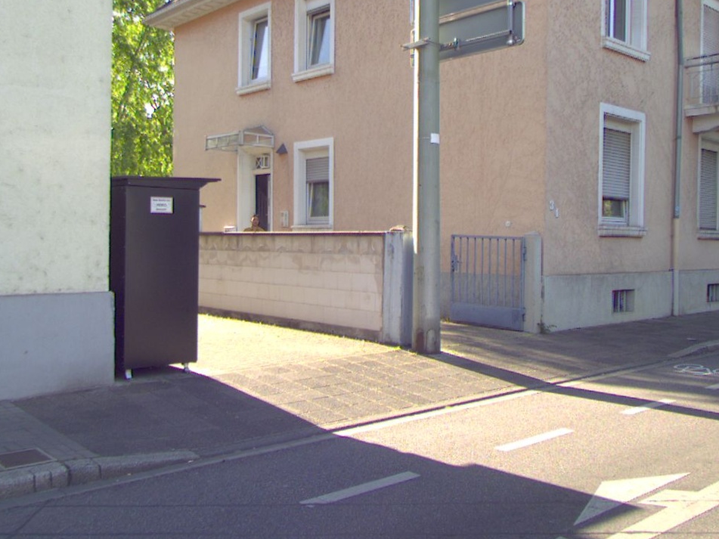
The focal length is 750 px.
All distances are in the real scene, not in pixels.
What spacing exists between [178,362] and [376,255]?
3.32 meters

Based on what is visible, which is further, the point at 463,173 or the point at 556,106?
the point at 463,173

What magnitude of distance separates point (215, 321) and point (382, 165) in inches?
197

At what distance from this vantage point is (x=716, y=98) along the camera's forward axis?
611 inches

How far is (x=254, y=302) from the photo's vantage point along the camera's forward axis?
1233cm

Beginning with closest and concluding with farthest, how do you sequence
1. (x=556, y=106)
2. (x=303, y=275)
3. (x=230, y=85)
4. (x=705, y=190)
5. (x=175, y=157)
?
(x=303, y=275) → (x=556, y=106) → (x=705, y=190) → (x=230, y=85) → (x=175, y=157)

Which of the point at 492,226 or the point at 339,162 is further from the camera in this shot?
the point at 339,162

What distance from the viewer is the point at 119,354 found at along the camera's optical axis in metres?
7.30

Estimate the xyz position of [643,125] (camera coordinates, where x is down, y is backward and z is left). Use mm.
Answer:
(-2633, -14641, -5344)

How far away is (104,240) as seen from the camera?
275 inches

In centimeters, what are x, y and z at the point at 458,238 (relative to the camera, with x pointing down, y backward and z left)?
(-54, -1365, -174)

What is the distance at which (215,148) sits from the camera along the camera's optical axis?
19.1m

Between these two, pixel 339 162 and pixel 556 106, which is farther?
pixel 339 162

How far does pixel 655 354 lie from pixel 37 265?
27.4ft

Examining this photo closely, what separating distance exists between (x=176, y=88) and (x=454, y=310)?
36.8 feet

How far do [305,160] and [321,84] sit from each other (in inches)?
66.5

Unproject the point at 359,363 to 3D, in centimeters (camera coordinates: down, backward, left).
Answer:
(103, -867, 2)

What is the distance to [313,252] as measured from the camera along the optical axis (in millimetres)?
11237

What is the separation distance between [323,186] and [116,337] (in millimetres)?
10161

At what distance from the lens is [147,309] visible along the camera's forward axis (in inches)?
291

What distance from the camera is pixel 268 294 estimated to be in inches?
474

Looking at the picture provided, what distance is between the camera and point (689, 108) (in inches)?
627

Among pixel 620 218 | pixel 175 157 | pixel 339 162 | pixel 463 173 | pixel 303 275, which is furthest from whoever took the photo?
pixel 175 157
